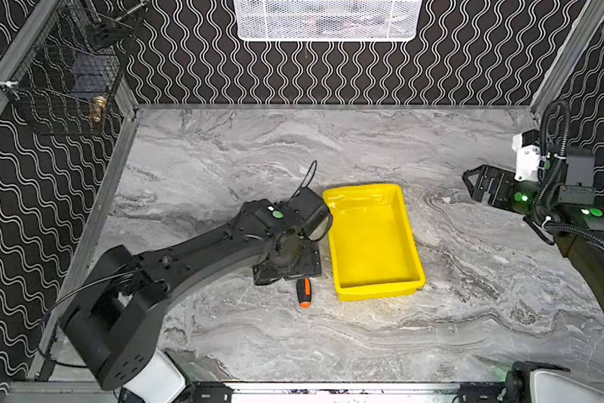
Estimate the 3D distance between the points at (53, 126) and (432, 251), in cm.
86.2
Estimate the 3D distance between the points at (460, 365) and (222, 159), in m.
0.708
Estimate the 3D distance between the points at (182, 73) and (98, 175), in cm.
34.9
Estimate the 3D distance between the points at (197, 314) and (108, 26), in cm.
63.3
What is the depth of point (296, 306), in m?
0.876
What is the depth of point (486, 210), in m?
1.025
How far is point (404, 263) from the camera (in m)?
0.932
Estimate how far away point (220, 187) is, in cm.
106.7
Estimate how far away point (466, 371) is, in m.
0.805
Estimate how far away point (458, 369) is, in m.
0.806
